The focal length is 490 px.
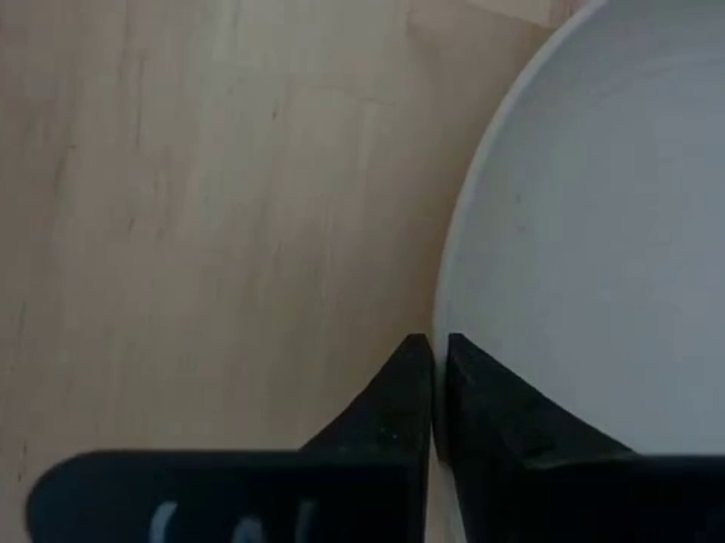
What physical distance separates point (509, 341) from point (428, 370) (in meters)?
0.049

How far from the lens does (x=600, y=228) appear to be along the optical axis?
132 mm

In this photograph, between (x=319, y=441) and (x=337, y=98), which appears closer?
(x=319, y=441)

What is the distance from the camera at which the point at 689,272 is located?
0.447ft

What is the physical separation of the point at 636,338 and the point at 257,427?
10.7 centimetres

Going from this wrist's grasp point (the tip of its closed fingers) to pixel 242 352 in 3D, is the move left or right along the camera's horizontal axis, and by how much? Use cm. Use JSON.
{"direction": "left", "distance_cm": 4.7}

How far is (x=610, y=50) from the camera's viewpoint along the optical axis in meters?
0.127

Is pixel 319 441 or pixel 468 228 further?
pixel 468 228

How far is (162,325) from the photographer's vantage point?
12.0 centimetres

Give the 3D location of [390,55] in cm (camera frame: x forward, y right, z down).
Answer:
(12.9, 0.8, -5.7)

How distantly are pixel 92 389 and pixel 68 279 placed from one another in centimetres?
2.6

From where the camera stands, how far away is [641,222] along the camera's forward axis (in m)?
0.134

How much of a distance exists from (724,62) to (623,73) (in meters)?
0.033

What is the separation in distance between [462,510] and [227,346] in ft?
0.221

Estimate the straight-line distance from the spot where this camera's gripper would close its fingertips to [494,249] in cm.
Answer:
3.6

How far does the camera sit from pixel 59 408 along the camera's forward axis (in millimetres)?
117

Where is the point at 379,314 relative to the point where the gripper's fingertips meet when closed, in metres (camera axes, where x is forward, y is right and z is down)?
(0.019, -0.013, -0.009)

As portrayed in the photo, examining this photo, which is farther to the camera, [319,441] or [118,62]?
[118,62]

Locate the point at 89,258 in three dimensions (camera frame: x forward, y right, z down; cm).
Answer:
(11.8, -6.4, -0.3)

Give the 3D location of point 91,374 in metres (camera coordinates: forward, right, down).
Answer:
(0.118, -0.063, 0.024)

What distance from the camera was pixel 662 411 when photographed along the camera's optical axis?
0.444 ft

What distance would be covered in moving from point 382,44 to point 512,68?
3.7 cm

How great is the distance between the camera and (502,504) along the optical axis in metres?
0.064

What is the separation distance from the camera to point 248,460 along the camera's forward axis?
0.119 ft

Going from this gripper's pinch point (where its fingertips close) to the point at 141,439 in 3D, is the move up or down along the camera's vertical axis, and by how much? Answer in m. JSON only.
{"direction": "down", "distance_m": 0.020}
